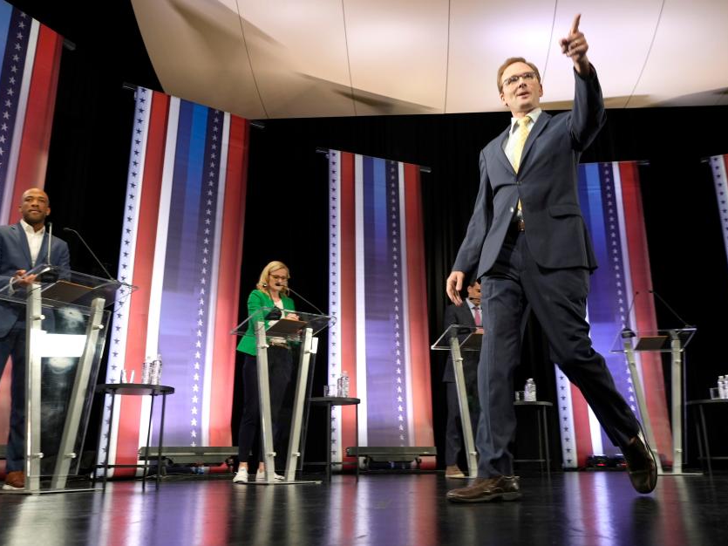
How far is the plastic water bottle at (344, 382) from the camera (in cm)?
421.9
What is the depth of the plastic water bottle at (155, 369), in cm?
396.7
